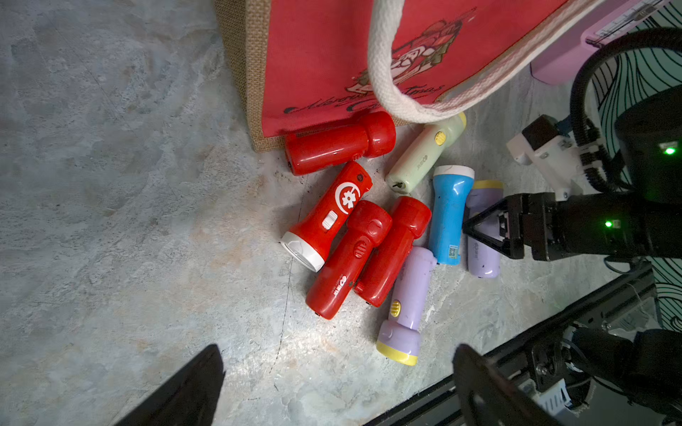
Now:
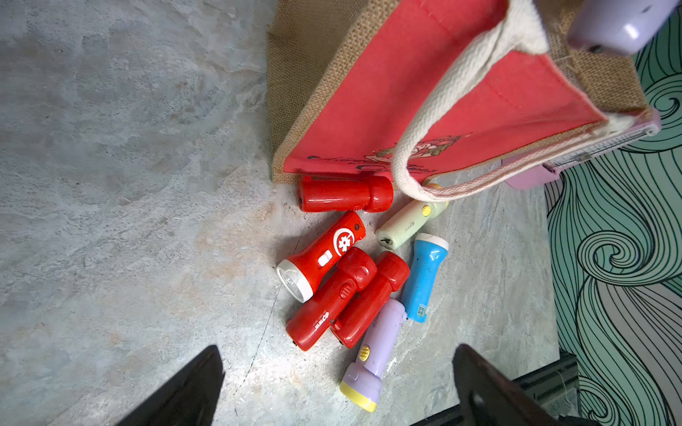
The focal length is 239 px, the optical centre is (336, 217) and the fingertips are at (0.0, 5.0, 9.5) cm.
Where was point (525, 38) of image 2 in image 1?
out of view
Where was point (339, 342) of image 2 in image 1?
[366, 303]
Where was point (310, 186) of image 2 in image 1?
[296, 145]
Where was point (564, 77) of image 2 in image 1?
out of view
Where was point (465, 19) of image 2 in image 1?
out of view
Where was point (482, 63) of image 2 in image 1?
out of view
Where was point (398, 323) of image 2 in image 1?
[428, 270]
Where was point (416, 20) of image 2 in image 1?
out of view
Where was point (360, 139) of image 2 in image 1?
[330, 66]
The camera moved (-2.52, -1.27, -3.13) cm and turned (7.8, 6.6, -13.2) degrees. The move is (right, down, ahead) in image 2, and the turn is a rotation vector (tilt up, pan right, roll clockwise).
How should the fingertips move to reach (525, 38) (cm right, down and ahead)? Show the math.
Same point in image 1: out of view, so can't triangulate
Depth ≈ 10.5 cm
Right of the camera ≈ 8.3 cm
Down from the camera ≈ -7.4 cm
From the fingertips = (right, down, depth) − fingertips = (8.3, -7.4, 10.5) − (0.0, 5.0, 9.5) = (8.3, -12.4, 1.0) cm
Would the fingertips close on that exact spot? no
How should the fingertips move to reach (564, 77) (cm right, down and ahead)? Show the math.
Same point in image 1: out of view, so can't triangulate
Depth ≈ 12.3 cm
Right of the camera ≈ 11.8 cm
Down from the camera ≈ -6.7 cm
From the fingertips = (right, down, depth) − fingertips = (11.8, -6.7, 12.3) − (0.0, 5.0, 9.5) = (11.8, -11.7, 2.8) cm
Would the fingertips close on that exact spot? no
